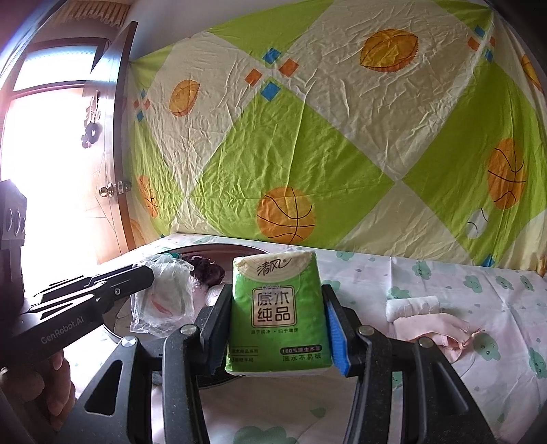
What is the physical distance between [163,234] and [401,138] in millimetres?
844

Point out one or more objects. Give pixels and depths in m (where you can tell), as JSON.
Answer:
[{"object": "pink cloth", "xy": [434, 330], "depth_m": 0.171}, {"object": "white rolled cloth", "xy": [412, 306], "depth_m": 0.223}, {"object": "cloud-print sheet", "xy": [479, 301]}, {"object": "green tissue pack", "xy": [277, 307], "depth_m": 0.098}]

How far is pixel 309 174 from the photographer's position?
42.5 centimetres

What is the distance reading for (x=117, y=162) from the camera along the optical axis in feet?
2.220

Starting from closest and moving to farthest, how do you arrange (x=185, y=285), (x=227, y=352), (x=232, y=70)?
(x=227, y=352)
(x=185, y=285)
(x=232, y=70)

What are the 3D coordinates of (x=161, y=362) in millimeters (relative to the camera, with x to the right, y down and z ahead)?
(-45, 51, 63)

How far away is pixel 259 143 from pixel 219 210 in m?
0.221

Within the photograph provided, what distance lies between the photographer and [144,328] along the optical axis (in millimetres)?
139

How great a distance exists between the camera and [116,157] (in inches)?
26.27

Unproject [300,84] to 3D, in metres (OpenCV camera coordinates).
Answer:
(0.053, -0.320, 0.361)

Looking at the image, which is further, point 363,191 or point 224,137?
point 224,137

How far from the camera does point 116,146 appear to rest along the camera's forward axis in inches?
25.64

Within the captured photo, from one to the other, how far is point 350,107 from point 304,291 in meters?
0.391

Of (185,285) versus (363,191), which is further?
(363,191)

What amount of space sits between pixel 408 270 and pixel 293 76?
0.475m

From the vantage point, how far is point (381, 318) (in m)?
0.247

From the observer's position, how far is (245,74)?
398 millimetres

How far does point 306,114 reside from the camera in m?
0.382
